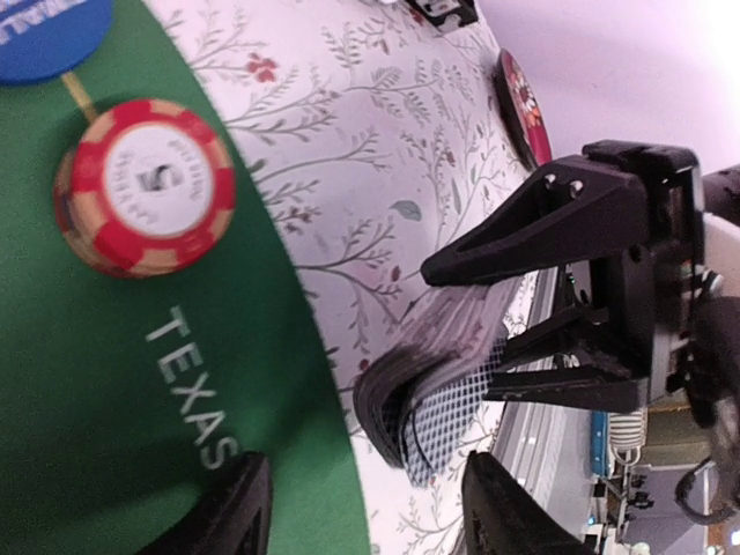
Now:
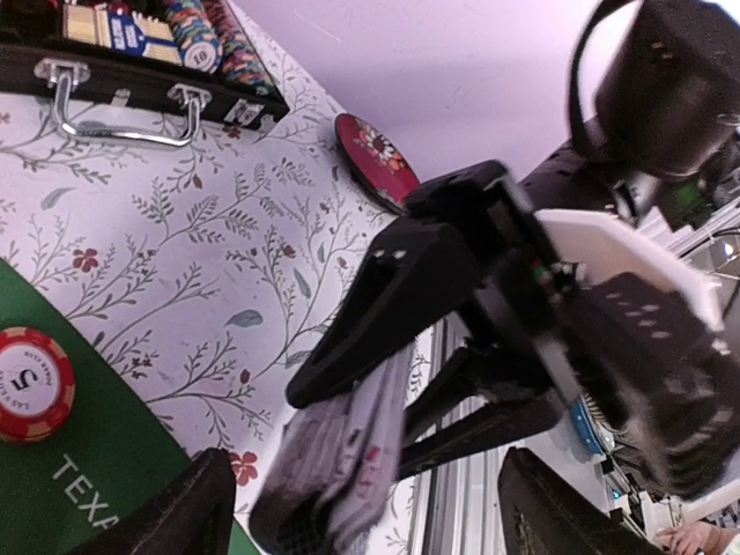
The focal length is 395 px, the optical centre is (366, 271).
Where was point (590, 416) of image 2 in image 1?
[608, 437]
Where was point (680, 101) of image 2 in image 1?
out of view
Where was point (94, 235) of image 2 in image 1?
[276, 47]
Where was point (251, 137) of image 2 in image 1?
[431, 30]
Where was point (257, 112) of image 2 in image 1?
[451, 8]
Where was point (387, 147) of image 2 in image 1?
[530, 100]
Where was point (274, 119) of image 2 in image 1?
[459, 23]
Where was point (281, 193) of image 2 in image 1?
[450, 98]
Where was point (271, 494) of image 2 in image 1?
moved
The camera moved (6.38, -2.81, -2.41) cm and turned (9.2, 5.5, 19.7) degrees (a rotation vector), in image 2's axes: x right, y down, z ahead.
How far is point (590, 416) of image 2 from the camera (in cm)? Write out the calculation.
In image 1: (608, 437)
Lens distortion: too large to triangulate
Depth ~ 56.8 cm
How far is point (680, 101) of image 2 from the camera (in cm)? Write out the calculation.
In image 1: out of view, so can't triangulate
Depth ~ 9.2 cm
